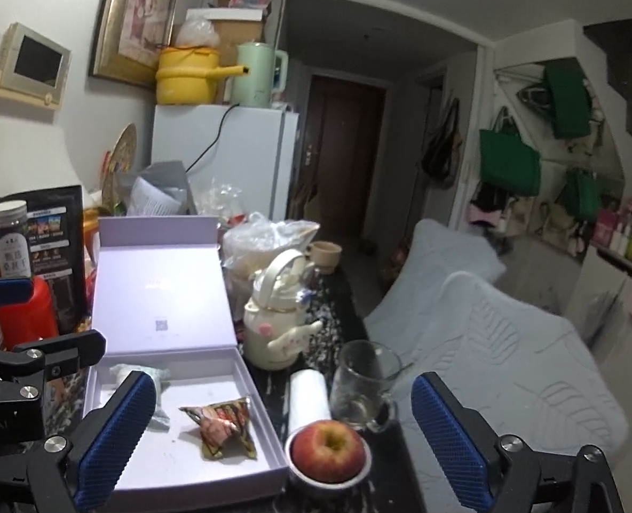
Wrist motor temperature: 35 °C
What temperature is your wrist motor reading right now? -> My wrist motor is reading 35 °C.
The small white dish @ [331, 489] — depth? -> 27.2 centimeters.
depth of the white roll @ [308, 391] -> 44.3 centimeters.
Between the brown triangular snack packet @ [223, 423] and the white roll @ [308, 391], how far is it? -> 14.5 centimeters.
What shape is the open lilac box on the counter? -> Rectangular
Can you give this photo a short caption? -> Cluttered counter beside a covered chair
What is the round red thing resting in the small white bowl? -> An apple
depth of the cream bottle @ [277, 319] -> 47.1 centimeters.
